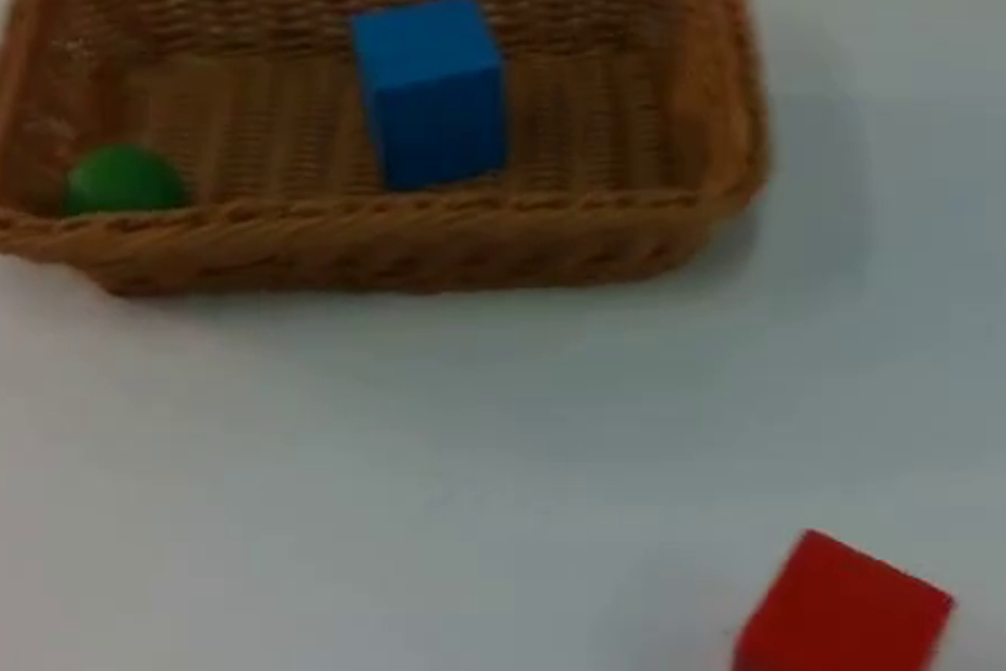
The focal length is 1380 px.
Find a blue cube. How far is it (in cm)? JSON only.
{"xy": [429, 57], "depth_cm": 52.4}
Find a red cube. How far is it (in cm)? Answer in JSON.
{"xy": [832, 656], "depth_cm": 37.7}
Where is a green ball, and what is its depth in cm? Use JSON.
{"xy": [121, 175], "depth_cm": 50.5}
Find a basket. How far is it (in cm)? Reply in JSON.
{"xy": [186, 39], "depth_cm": 61.6}
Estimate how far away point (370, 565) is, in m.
0.46
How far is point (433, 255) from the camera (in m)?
0.52
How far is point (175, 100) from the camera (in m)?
0.60
